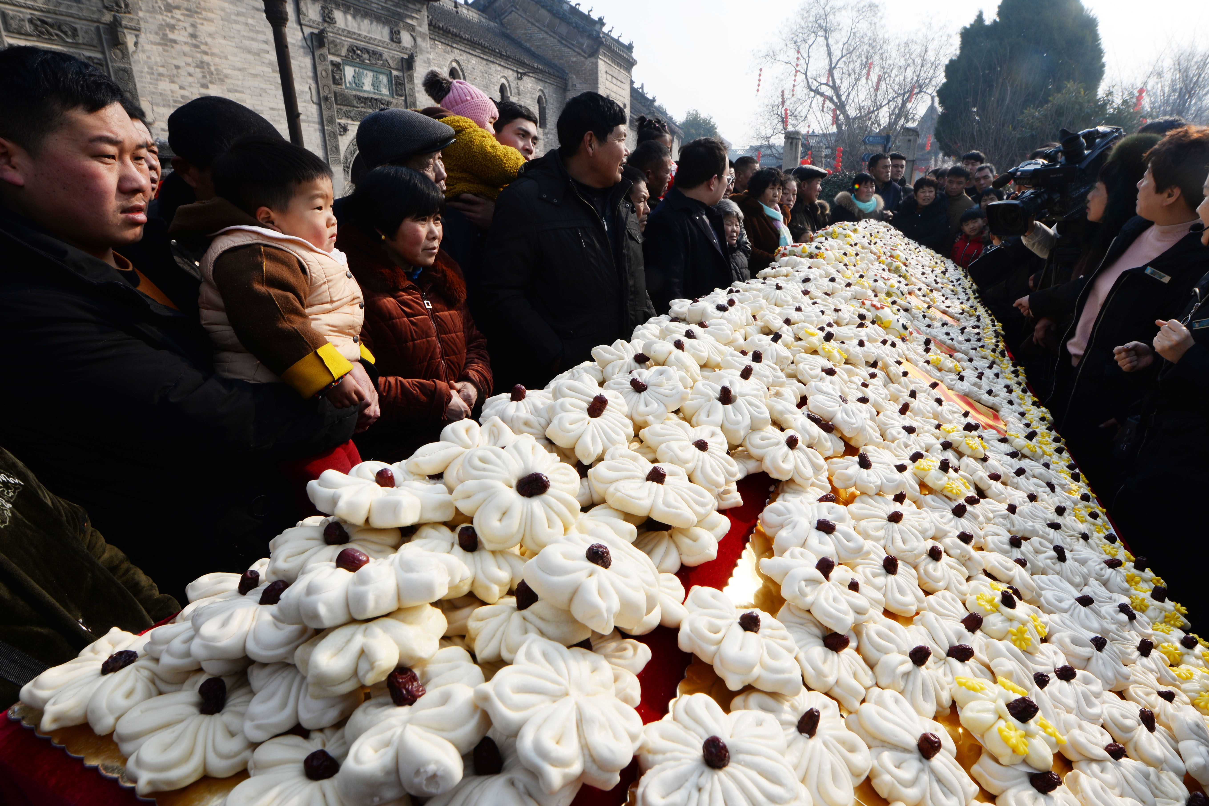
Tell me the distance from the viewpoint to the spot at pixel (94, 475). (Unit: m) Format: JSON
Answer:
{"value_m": 1.106}
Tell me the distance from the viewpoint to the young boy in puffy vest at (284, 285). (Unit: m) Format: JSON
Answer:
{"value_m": 1.214}
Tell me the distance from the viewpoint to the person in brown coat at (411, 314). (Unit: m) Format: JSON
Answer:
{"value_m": 1.611}
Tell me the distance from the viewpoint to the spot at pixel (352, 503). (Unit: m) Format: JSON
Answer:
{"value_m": 0.824}
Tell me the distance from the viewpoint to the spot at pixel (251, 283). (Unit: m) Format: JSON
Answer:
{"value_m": 1.173}
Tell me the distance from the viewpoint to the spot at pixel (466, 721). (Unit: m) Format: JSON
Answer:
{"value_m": 0.715}
